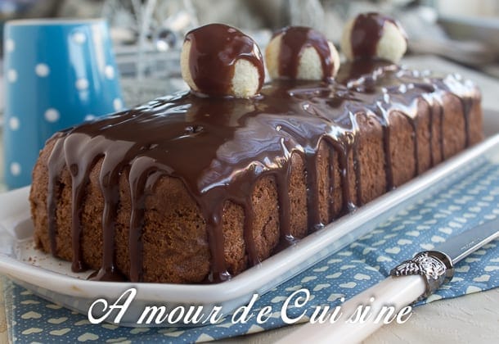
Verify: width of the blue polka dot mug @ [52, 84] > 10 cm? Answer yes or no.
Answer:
No.
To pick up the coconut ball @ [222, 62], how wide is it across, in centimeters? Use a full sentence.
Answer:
To fit around the coconut ball @ [222, 62], the fingers should spread 3.5 cm.
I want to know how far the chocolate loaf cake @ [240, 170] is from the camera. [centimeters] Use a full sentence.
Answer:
The chocolate loaf cake @ [240, 170] sits 40.5 cm from the camera.
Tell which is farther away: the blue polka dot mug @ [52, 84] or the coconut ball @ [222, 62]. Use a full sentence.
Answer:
Out of the blue polka dot mug @ [52, 84] and the coconut ball @ [222, 62], the one further from the camera is the blue polka dot mug.
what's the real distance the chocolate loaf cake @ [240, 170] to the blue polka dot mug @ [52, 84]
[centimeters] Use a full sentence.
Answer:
The blue polka dot mug @ [52, 84] lies at a distance from the chocolate loaf cake @ [240, 170] of about 17.7 cm.
